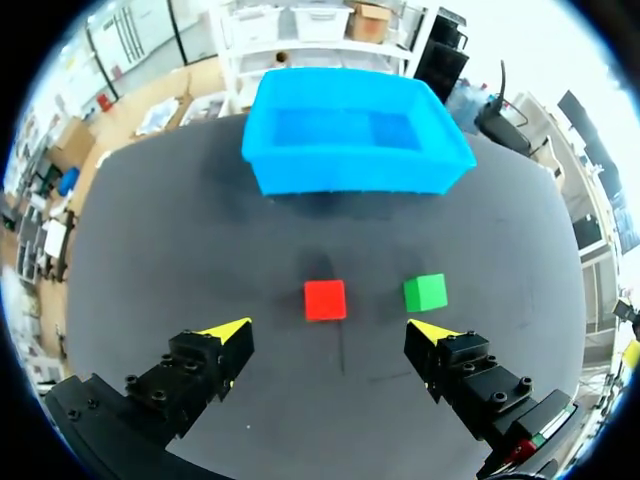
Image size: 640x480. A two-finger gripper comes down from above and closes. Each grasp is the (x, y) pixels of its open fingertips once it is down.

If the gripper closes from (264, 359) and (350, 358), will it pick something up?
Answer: No

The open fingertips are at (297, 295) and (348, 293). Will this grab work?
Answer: Yes

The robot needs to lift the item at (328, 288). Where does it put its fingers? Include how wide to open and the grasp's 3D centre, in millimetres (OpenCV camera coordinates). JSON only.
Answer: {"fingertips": [[294, 301], [352, 300]], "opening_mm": 51, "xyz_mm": [-5, 49, 178]}

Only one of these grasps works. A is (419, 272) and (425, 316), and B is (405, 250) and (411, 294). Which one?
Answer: A

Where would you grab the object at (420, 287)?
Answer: [[413, 260], [428, 328]]

